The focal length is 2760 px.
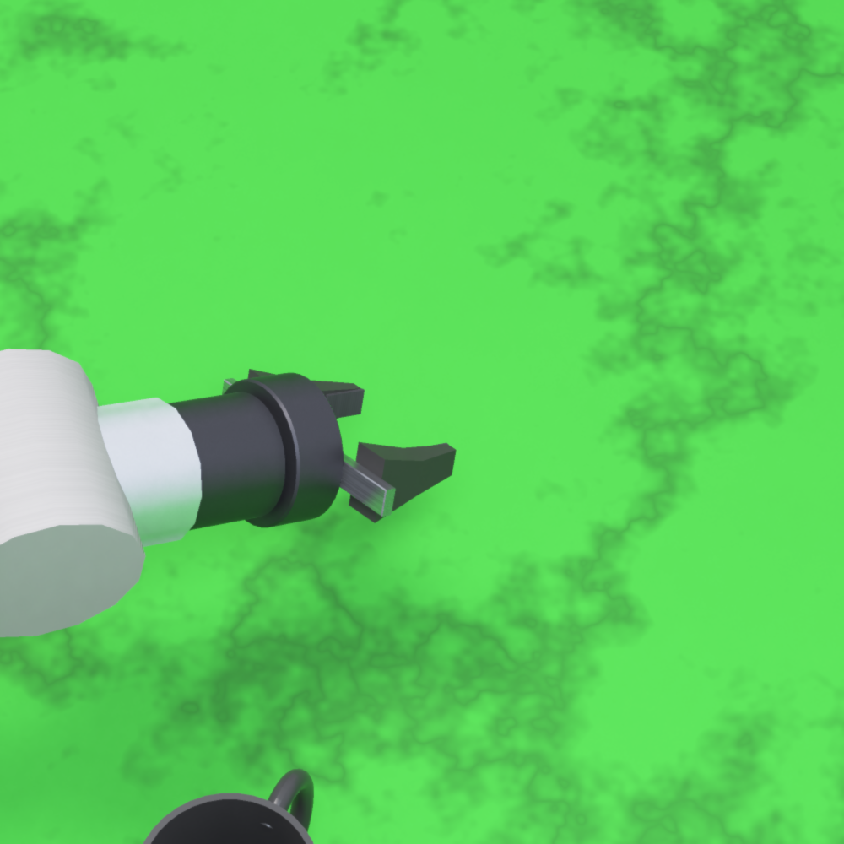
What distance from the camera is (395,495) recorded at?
4.056 feet

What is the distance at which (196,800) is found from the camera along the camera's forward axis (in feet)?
3.855

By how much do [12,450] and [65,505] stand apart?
3.4cm

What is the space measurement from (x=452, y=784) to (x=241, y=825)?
0.464 ft

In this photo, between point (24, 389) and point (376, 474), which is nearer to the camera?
point (24, 389)

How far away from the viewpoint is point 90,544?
1132 millimetres

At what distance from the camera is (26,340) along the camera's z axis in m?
1.440

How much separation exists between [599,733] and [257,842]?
0.196 m

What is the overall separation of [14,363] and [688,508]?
15.37 inches

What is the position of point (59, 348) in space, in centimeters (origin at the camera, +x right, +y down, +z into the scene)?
(-18.9, -3.8, 143.8)

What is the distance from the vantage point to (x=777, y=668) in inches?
52.82

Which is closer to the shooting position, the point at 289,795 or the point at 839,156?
the point at 289,795

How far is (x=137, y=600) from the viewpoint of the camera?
53.37 inches

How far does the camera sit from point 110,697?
1.326 metres

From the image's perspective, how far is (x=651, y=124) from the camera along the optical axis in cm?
152.9

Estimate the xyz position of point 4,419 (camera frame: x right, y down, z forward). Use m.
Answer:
(-0.172, -0.001, 1.140)

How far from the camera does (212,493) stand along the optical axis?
1.197 m

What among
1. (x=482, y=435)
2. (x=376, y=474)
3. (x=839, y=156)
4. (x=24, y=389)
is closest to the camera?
(x=24, y=389)

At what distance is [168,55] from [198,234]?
0.419 ft

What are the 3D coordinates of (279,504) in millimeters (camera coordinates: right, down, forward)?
(-63, 37, 1232)

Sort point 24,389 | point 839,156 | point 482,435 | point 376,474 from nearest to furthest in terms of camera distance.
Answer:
point 24,389 → point 376,474 → point 482,435 → point 839,156

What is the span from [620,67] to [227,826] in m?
0.551
